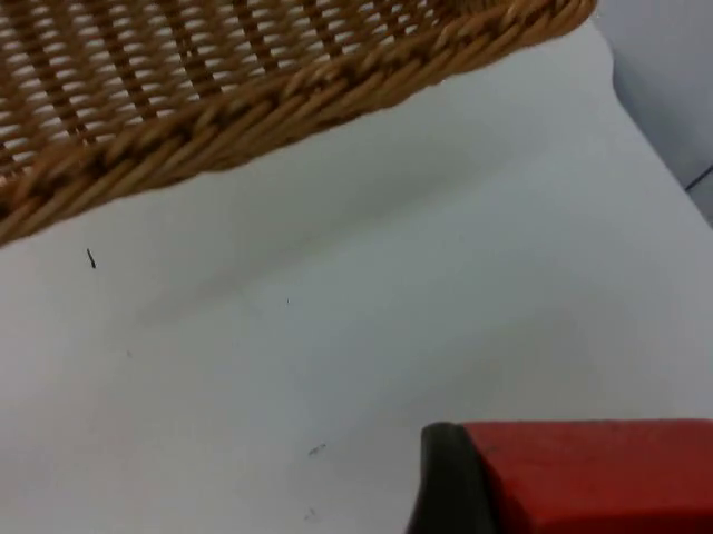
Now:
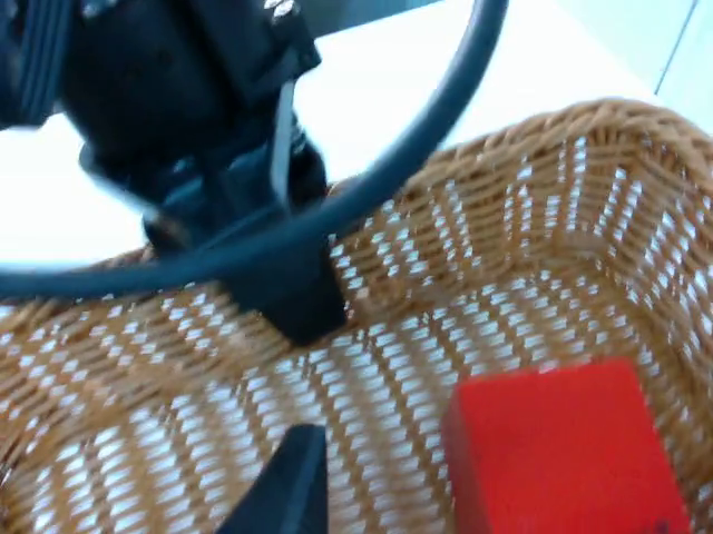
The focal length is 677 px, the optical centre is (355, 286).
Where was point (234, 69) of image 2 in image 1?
out of view
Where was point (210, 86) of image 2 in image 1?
out of view
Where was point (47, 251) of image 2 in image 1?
out of view
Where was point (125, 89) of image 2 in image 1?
out of view
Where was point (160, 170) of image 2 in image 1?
out of view
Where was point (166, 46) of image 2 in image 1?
out of view
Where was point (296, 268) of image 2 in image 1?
out of view
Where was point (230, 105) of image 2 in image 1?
out of view
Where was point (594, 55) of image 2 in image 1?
out of view
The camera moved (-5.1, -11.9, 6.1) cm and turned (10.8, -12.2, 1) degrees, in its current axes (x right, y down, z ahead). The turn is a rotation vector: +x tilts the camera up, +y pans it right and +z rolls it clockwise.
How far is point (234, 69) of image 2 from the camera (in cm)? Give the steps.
In image 1: out of view, so can't triangulate
Depth by eye ~ 16.6 cm
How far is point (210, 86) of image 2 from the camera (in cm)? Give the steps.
In image 1: out of view, so can't triangulate
Depth by eye ~ 16.8 cm
